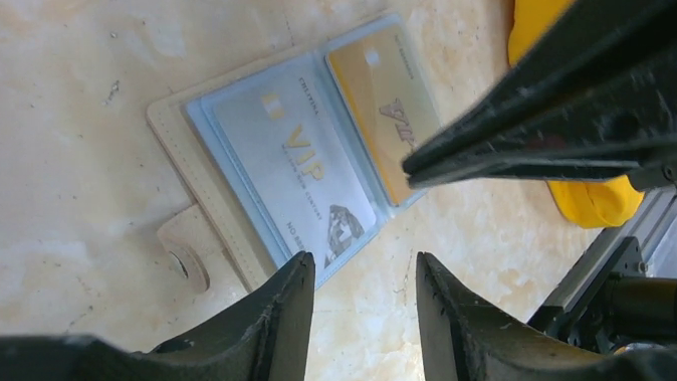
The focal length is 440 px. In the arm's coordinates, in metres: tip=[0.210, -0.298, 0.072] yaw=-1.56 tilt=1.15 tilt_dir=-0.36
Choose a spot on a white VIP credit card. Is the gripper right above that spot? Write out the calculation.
White VIP credit card: at (272, 116)
Spot straight below the gripper: (276, 265)
Offset right in the picture: about -0.012 m
Offset up in the picture: about 0.064 m
Picture right, in the arm's axes = (cos(yaw), sin(yaw)) = (cos(-1.56), sin(-1.56)) = (0.011, -1.000)
Picture up, in the arm's axes = (-sin(yaw), cos(yaw)) = (1.000, 0.011)
Move = offset right * picture right + offset up * picture up = -0.012 * (0.011, -1.000) + 0.064 * (1.000, 0.011) = (0.064, 0.013) m
New position = tip + move = (0.210, -0.298) + (0.064, 0.013) = (0.274, -0.285) m
Length of the move = sqrt(0.064^2 + 0.013^2) = 0.065 m
Lined up (within 0.02 m)? 0.065 >= 0.02, so no
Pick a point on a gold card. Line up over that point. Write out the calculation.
Gold card: at (373, 63)
Spot straight below the gripper: (276, 265)
Offset right in the picture: about 0.042 m
Offset up in the picture: about 0.104 m
Picture right, in the arm's axes = (cos(yaw), sin(yaw)) = (cos(-1.56), sin(-1.56)) = (0.011, -1.000)
Picture up, in the arm's axes = (-sin(yaw), cos(yaw)) = (1.000, 0.011)
Move = offset right * picture right + offset up * picture up = 0.042 * (0.011, -1.000) + 0.104 * (1.000, 0.011) = (0.104, -0.041) m
New position = tip + move = (0.210, -0.298) + (0.104, -0.041) = (0.314, -0.339) m
Length of the move = sqrt(0.104^2 + (-0.041)^2) = 0.112 m
Lined up before moving (within 0.02 m)? 0.112 >= 0.02, so no
